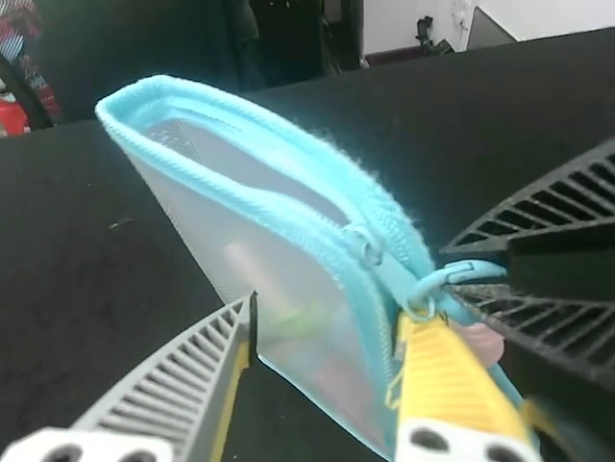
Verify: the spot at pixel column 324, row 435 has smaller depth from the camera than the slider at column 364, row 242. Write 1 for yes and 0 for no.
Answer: 0
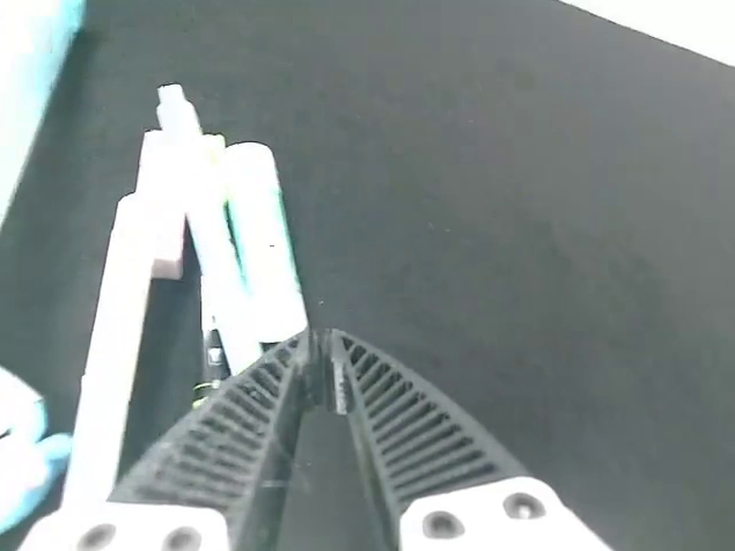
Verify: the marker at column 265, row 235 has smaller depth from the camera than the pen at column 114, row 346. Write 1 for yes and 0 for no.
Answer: 0
